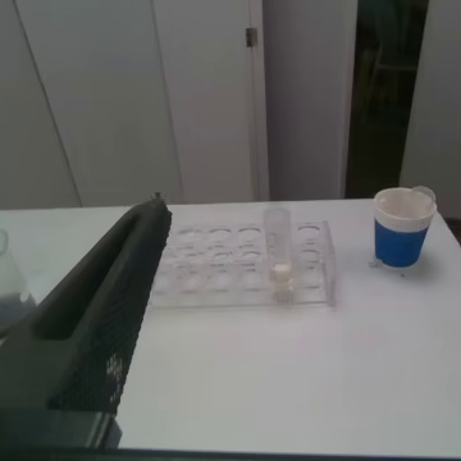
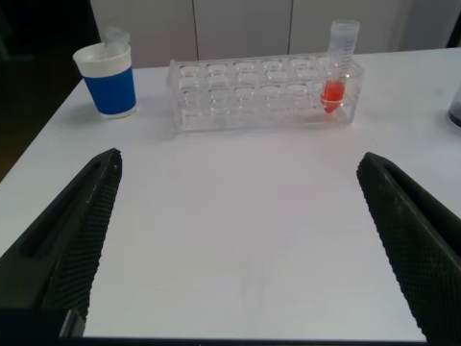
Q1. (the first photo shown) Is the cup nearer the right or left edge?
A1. Right

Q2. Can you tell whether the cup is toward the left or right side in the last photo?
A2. Left

